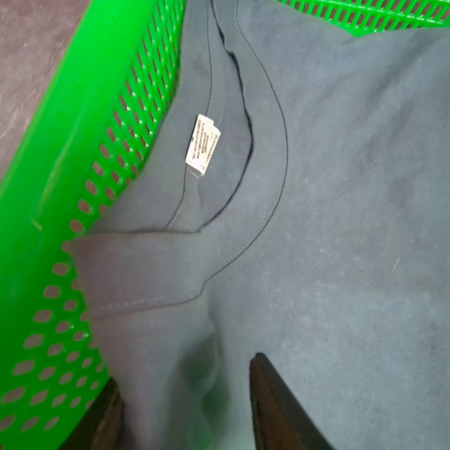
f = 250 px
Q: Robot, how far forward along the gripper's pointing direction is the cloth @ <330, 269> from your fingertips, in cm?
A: ~5.3 cm
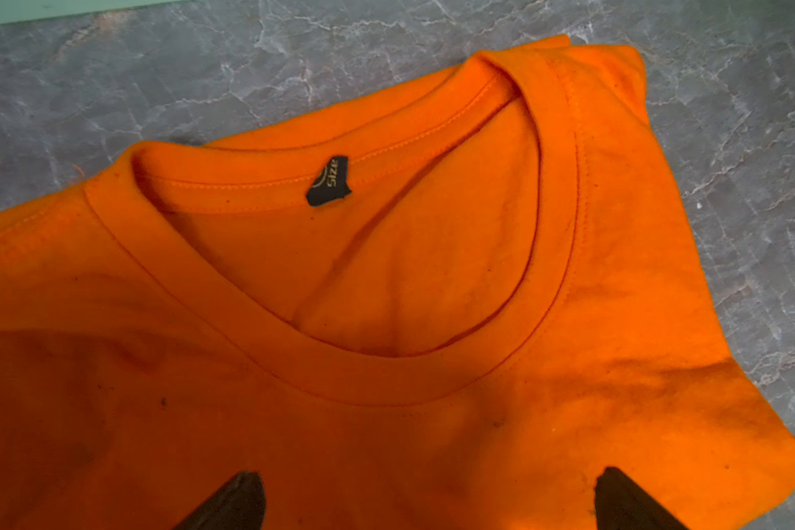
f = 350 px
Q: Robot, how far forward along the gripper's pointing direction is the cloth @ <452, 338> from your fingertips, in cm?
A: ~5.0 cm
